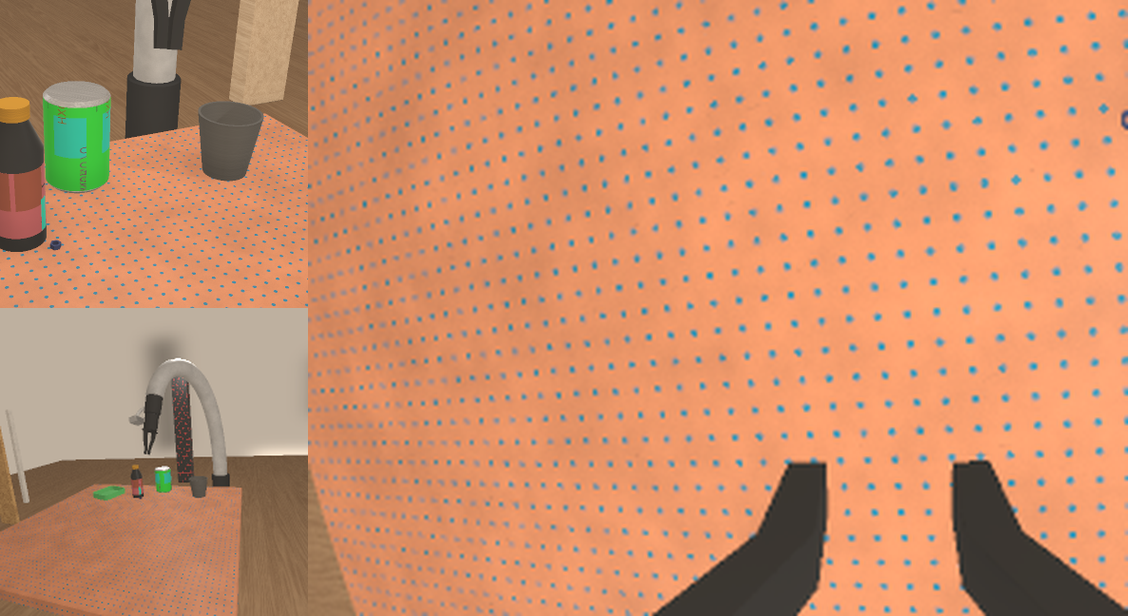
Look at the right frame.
How far back from the lens is the point at (669, 1)? -> 35.9cm
Distance between the point at (1019, 296) and the point at (669, 1) please -> 21.7cm
Figure out whether the point at (490, 215) or the point at (1019, 296) is nearer the camera. -> The point at (1019, 296)
which is nearer, the point at (812, 70) or the point at (610, 264) -> The point at (812, 70)
Distance of the point at (357, 115) from the lens? -> 47.3cm
Find the distance between the point at (342, 231) and the camera. -> 49.5cm
How far apart are the point at (610, 264) and the point at (342, 231) in real space, point to point? -> 23.4cm
